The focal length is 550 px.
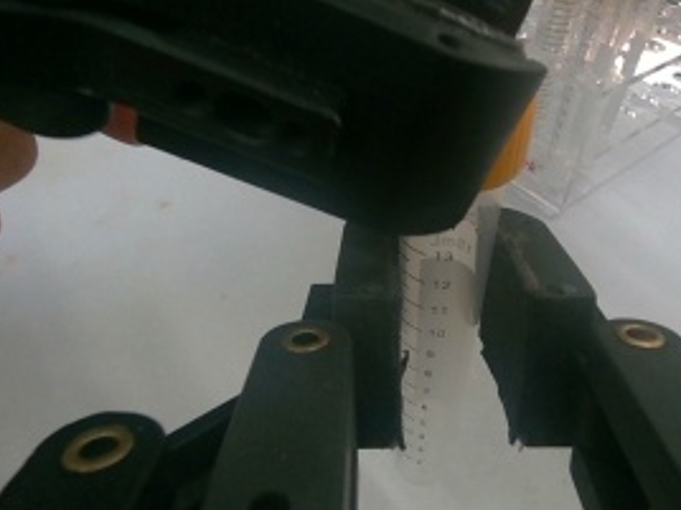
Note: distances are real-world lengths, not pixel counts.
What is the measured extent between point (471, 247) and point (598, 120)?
0.655 ft

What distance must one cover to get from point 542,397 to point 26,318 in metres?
0.216

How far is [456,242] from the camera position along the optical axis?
76 millimetres

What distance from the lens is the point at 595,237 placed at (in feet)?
0.856

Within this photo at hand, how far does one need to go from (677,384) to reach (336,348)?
4.0 cm

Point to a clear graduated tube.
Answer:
(438,376)

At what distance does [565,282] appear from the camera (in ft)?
0.240

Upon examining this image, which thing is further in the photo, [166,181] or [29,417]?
[166,181]

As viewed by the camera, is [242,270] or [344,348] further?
[242,270]

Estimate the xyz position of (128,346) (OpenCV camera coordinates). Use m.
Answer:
(-0.080, 0.035, 0.220)

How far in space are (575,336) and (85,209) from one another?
0.844 feet

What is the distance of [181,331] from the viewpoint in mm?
225

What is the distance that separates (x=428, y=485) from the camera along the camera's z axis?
17.7 centimetres

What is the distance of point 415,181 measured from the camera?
0.208 ft

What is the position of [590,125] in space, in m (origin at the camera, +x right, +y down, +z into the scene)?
(0.112, -0.058, 0.236)

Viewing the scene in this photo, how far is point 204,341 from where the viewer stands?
0.726 feet

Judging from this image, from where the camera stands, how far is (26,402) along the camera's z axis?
0.669ft

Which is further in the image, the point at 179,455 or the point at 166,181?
the point at 166,181
